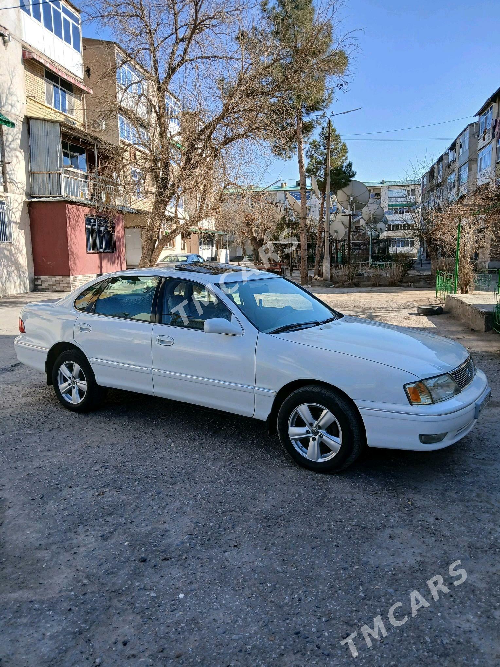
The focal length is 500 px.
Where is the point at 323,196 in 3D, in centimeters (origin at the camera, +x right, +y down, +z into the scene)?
(500, -926, 3412)

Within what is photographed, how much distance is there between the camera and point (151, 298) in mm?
4723

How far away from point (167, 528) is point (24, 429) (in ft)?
7.83

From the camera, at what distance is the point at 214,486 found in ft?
11.9

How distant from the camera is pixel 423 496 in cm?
345

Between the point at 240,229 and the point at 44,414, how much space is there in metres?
14.7

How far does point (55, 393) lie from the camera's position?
5.41 metres

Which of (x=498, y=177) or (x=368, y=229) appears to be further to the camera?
(x=368, y=229)

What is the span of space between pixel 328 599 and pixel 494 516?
4.50 feet

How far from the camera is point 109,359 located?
481 centimetres

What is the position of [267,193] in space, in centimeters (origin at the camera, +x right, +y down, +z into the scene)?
(61, -490, 1764)

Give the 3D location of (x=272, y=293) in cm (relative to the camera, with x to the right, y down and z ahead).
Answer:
(21, -38, 475)

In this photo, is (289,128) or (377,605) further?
(289,128)

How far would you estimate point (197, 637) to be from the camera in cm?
226

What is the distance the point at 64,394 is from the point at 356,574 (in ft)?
12.0

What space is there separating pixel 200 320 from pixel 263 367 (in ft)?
2.70

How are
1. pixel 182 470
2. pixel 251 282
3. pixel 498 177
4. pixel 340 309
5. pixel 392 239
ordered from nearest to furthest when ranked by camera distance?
pixel 182 470 → pixel 251 282 → pixel 498 177 → pixel 340 309 → pixel 392 239

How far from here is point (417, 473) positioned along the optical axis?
3799 millimetres

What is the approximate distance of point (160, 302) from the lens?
466 cm

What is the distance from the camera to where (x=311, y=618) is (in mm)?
2361

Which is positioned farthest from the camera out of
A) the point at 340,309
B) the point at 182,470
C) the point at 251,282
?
the point at 340,309

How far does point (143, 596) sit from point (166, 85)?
55.3ft

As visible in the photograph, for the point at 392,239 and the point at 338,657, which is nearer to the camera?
the point at 338,657
